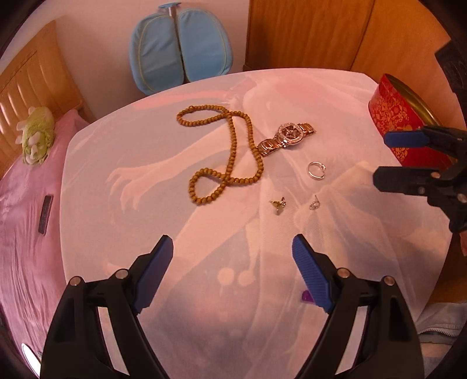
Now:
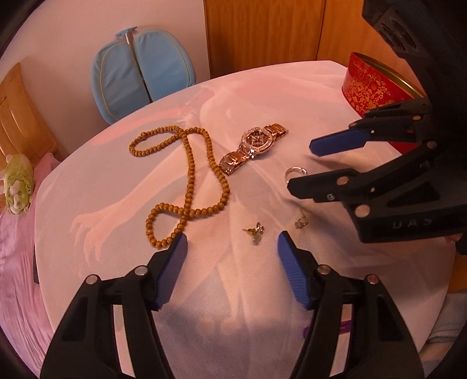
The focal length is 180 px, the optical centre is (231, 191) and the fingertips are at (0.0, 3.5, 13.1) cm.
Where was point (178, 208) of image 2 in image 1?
[221, 174]
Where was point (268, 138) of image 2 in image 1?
[299, 134]
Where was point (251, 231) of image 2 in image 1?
[276, 203]
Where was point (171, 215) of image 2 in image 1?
[212, 179]
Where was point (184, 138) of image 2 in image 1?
[229, 118]
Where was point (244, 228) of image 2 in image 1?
[271, 200]
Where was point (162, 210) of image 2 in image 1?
[205, 174]
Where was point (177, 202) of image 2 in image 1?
[220, 169]
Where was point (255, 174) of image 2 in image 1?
[285, 160]
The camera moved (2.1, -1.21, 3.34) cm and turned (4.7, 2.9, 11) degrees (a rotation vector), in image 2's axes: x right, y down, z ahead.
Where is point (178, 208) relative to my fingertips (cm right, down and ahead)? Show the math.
In image 1: (221, 174)
Lens distortion: too large to triangulate
Depth: about 13.5 cm
Right of the camera = (x - centre x) * depth / focal length = (178 - 231) * 13.5 / 180 = -4.0 cm
Down from the camera = (y - centre y) * depth / focal length = (208 - 191) * 13.5 / 180 = 1.3 cm
From the fingertips = (right, down, depth) - fingertips = (-4.0, 1.3, 13.5) - (0.0, 3.5, 13.1) = (-4.0, -2.2, 0.4) cm
Would closing now pinch that exact spot? no
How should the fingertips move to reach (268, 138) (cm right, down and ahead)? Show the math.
In image 1: (299, 134)
Lens distortion: small
Corrected for the turn = (299, 134) rotated by (-4.7, -2.9, -11) degrees = (277, 140)
Disparity in x = 277 - 268 = 9 px, too small to triangulate
Depth: about 16.4 cm
Right of the camera: about 3.5 cm
Down from the camera: about -5.0 cm
From the fingertips = (right, down, depth) - fingertips = (3.5, -5.0, 16.4) - (0.0, 3.5, 13.1) = (3.5, -8.5, 3.3) cm
Would closing now pinch that exact spot? no
